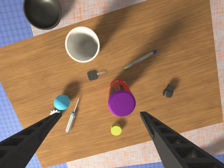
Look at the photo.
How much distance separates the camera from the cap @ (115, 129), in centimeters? 36.8 centimeters
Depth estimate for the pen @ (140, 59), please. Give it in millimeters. 333 millimeters
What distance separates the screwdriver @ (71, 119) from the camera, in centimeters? 36.4 centimeters
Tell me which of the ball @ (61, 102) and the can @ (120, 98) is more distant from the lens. the ball
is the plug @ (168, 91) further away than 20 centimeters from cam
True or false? true
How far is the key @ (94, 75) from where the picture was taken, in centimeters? 34.6 centimeters
